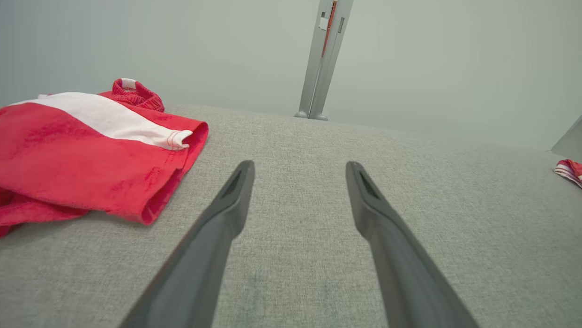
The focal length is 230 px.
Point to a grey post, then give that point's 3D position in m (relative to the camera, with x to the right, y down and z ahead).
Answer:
(327,58), at (0.097, -0.279, 0.591)

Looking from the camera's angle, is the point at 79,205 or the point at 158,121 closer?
the point at 79,205

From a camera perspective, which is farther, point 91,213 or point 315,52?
point 315,52

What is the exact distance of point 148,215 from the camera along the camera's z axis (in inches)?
6.63

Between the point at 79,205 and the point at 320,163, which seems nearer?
the point at 79,205

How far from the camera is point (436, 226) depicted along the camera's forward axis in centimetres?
21.5

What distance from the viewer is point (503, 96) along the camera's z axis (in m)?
0.688

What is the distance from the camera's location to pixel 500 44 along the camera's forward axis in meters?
0.591

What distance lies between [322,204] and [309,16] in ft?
1.646

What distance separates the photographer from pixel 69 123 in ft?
0.654

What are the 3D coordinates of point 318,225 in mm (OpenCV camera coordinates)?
(24, 52, 195)

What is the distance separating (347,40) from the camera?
1.856 ft

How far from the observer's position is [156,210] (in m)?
0.178

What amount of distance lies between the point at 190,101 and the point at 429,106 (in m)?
0.715

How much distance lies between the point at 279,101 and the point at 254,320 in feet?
1.923

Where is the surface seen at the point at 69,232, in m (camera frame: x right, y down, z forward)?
(-0.157, 0.049, 0.157)

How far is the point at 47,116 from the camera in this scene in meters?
0.189

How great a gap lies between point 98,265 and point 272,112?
57.5 centimetres
